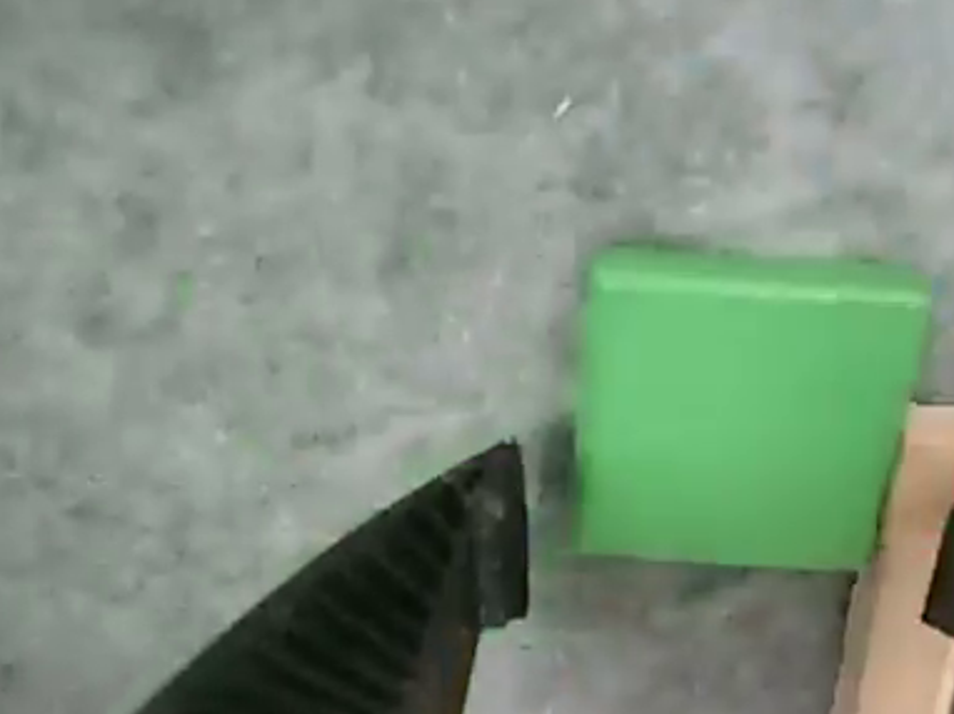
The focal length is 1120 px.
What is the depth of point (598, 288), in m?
0.11
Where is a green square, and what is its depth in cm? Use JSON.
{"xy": [750, 380], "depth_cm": 11.8}
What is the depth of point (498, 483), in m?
0.12
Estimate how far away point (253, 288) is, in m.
0.12
